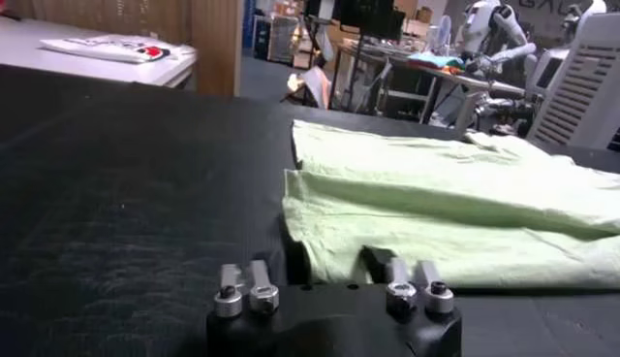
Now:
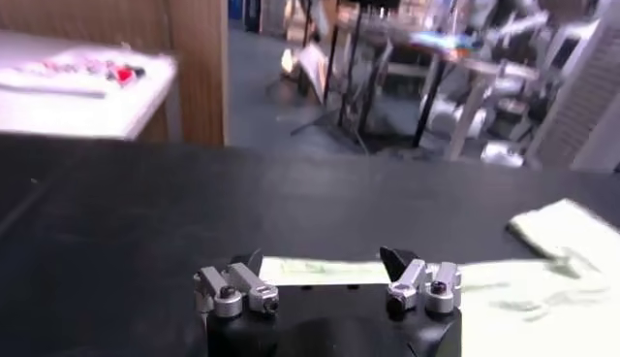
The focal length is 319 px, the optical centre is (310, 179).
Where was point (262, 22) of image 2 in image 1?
[270, 49]
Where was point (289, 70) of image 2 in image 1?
[294, 89]
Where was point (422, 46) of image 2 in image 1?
[419, 64]
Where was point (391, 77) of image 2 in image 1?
[392, 100]
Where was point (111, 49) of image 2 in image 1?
[142, 37]
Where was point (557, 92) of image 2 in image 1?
[541, 104]
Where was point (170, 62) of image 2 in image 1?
[191, 49]
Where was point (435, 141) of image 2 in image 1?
hidden
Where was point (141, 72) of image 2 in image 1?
[167, 52]
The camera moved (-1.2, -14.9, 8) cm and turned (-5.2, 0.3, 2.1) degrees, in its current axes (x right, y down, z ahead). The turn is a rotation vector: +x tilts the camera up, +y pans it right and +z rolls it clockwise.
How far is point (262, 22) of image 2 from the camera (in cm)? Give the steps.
Match in image 1: (270, 49)
Lens distortion: small
With the camera's turn undone = (270, 49) rotated by (5.2, -0.3, -2.1) degrees = (261, 15)
Shift in y = 15 - 22 = -7 px, too small to triangulate
Depth: about 574.9 cm
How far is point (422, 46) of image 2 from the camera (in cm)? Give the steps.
Match in image 1: (419, 64)
Lens distortion: small
With the camera's turn undone = (419, 64) rotated by (5.2, -0.3, -2.1) degrees = (416, 26)
Shift in y = 26 - 46 = -20 px
Pixels from centre = 26 - 179 = -153 px
Depth = (focal length * move down - pixels from centre * move ahead) / shift = (319 * (-14.9) - (-153) * 8) / (-20) = (-4753.1 - (-1224)) / (-20) = -3529.1 / (-20) = 176.5 cm
